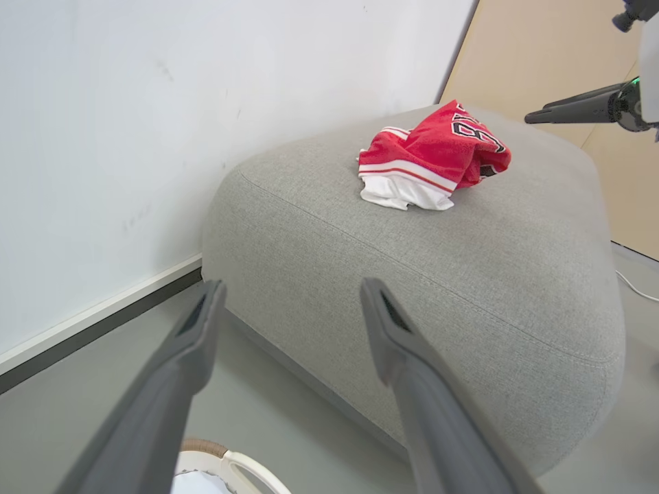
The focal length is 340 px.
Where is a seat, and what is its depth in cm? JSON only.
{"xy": [463, 274], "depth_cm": 36.1}
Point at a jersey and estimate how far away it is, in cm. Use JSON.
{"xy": [436, 154], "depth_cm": 38.9}
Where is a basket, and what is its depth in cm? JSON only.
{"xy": [230, 466], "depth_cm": 35.1}
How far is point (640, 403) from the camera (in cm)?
68.7
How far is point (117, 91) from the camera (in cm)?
42.6
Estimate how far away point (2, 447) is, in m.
0.439
